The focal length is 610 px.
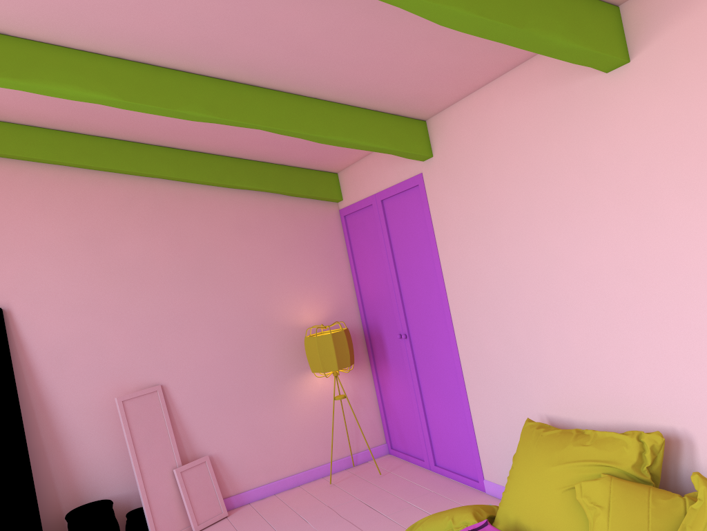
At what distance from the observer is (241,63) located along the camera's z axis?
3.79 metres

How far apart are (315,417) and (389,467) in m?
0.85

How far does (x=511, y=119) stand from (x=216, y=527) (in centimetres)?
409

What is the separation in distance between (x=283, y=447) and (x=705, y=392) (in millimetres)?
3943

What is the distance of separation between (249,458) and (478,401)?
233cm

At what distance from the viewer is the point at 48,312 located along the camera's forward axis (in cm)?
517

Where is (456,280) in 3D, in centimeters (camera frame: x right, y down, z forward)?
(78, 6, 468)

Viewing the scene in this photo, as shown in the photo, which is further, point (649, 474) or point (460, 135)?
point (460, 135)

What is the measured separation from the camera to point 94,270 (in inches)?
210

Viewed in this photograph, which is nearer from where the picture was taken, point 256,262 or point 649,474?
point 649,474

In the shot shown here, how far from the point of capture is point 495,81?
3881 millimetres

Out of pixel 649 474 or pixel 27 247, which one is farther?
pixel 27 247

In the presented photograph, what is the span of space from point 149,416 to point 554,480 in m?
3.51

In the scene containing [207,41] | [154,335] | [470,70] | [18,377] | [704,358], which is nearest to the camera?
[704,358]

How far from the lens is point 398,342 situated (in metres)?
5.74

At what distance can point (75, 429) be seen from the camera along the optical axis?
204 inches

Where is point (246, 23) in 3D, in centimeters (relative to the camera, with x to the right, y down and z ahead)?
(-57, -134, 330)

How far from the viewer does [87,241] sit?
534cm

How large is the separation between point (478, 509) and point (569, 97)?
2467 millimetres

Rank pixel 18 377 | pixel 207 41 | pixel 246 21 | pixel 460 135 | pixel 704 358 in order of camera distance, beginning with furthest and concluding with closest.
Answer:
1. pixel 18 377
2. pixel 460 135
3. pixel 207 41
4. pixel 246 21
5. pixel 704 358

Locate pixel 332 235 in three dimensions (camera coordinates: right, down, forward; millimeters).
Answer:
(-216, -381, 6294)

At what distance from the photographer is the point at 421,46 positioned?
3481 millimetres

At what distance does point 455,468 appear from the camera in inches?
206
